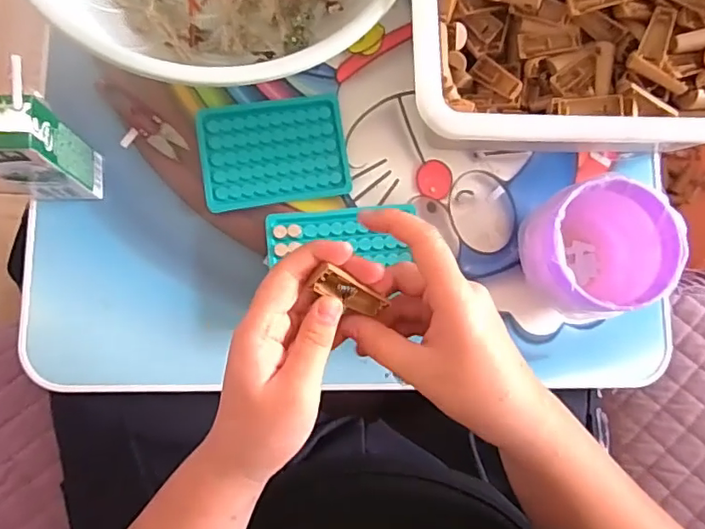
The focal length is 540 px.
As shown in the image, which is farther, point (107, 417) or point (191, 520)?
point (107, 417)

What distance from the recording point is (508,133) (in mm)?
412

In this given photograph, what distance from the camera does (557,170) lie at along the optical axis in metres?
0.523

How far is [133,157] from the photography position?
49.5cm

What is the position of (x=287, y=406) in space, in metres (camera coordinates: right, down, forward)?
(-0.034, 0.074, 0.283)

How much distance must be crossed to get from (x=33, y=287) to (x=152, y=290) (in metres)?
0.096

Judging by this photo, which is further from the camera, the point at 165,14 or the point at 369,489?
the point at 165,14

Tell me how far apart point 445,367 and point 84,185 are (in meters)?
0.338

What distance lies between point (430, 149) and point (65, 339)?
0.367m

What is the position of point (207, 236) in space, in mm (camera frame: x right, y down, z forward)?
(-131, -25, 491)

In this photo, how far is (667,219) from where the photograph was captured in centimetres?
44.9

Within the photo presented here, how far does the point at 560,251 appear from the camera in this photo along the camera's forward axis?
431mm

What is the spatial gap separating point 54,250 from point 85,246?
0.025 meters

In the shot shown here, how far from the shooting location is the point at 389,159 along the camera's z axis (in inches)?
20.30

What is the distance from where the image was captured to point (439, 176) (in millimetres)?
519

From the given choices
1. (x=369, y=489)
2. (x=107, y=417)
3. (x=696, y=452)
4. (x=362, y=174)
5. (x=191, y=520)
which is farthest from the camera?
(x=696, y=452)

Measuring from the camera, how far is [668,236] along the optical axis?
45.6 cm

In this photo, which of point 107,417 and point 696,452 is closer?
point 107,417

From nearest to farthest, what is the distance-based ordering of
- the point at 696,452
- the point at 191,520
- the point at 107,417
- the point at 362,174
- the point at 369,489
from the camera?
the point at 191,520, the point at 369,489, the point at 107,417, the point at 362,174, the point at 696,452

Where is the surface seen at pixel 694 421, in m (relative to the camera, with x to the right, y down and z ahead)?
(0.367, 0.169, 0.584)

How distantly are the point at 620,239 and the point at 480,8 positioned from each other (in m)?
0.241

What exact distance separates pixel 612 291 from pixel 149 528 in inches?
17.20

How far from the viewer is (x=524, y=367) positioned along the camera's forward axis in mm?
310
